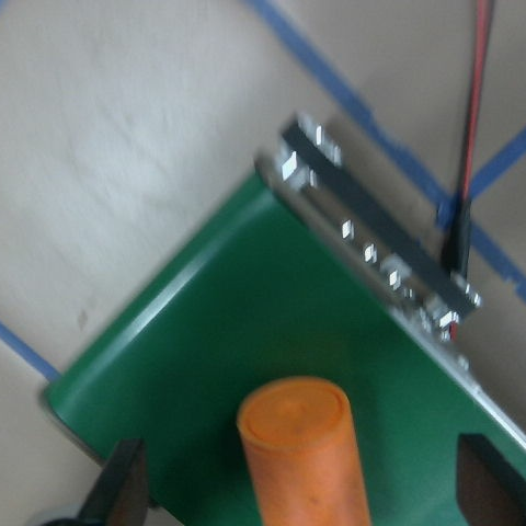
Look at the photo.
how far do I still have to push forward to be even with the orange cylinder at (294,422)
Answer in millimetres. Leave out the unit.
46
